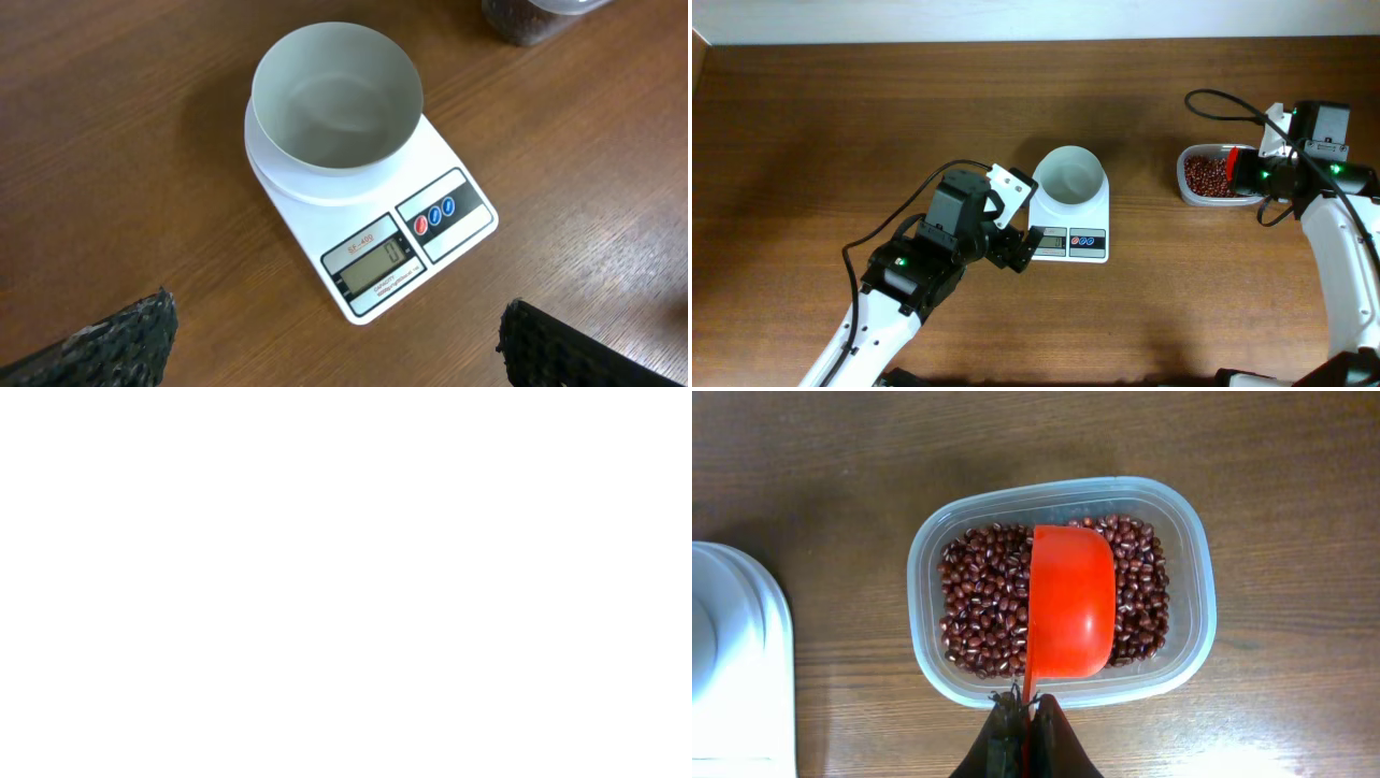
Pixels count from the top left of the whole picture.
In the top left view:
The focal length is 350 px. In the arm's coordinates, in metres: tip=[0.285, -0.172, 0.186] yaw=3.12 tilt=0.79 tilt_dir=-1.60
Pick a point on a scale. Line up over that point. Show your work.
Scale: at (312, 221)
Spot straight below the gripper: (340, 317)
Gap right in the picture: about -0.023 m
Gap up in the picture: about 0.073 m
Picture right, in the arm's axes = (cos(yaw), sin(yaw)) = (cos(3.12), sin(3.12)) = (-1.000, 0.022)
Picture up, in the arm's axes = (-sin(yaw), cos(yaw)) = (-0.022, -1.000)
Move = gap right * picture right + gap up * picture up = -0.023 * (-1.000, 0.022) + 0.073 * (-0.022, -1.000) = (0.021, -0.074) m
New position = tip + move = (0.285, -0.172) + (0.021, -0.074) = (0.306, -0.246) m
Distance to move = sqrt(0.021^2 + (-0.074)^2) = 0.077 m
Lined up to begin with (within 0.02 m)? 0.077 >= 0.02, so no
